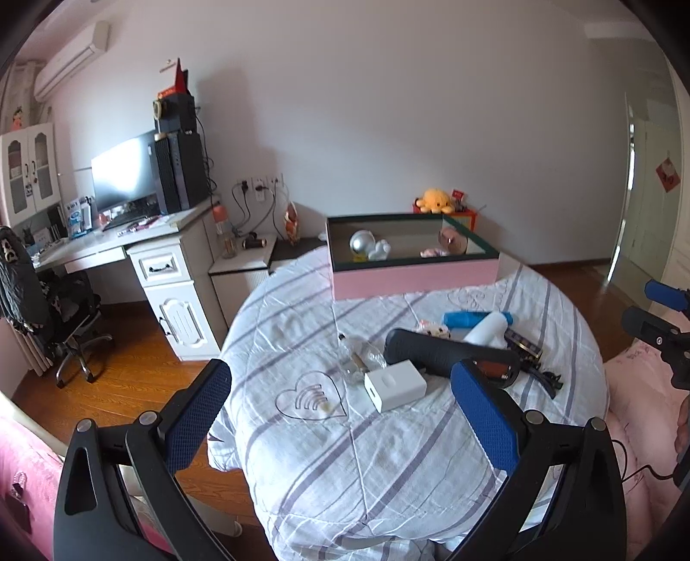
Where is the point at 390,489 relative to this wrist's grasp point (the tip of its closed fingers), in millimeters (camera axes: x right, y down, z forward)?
(40, 125, 29)

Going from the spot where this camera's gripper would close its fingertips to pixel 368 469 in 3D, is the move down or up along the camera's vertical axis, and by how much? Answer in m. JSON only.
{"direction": "down", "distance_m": 0.116}

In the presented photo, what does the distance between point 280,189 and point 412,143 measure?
785 mm

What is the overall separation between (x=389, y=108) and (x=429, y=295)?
4.165ft

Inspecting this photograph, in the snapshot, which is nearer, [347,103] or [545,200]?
[347,103]

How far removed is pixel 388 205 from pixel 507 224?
928 mm

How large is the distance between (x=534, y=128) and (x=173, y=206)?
2.266m

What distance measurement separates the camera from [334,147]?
1292 mm

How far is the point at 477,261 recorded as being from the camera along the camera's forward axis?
1.267ft

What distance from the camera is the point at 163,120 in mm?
851

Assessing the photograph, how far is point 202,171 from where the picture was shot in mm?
1161

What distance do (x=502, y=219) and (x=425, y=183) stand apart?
66.8 centimetres

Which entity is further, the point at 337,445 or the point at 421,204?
the point at 421,204

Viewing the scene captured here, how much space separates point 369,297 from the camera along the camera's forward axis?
15.66 inches

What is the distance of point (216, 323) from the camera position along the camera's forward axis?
120.4cm

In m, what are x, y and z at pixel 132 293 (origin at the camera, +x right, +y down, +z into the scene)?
(-1.584, 0.071, 1.582)

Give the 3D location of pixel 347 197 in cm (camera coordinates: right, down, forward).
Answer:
(4.9, -48.4, 143.5)

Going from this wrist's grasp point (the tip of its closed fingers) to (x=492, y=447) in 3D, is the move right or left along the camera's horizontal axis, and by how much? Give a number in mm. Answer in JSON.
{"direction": "right", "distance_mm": 51}

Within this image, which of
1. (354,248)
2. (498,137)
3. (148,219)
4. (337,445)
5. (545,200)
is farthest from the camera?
(545,200)

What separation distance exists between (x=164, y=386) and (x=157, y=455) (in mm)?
1398

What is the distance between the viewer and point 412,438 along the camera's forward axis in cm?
19.7

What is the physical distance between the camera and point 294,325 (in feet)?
1.144

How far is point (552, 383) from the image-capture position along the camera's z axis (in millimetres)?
207

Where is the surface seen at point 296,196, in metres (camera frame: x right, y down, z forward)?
(-0.236, -0.484, 1.407)

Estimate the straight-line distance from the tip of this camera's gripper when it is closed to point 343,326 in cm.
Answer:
21.4

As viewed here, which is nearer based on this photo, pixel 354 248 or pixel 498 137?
pixel 354 248

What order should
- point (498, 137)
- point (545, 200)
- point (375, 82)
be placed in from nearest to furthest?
point (375, 82), point (498, 137), point (545, 200)
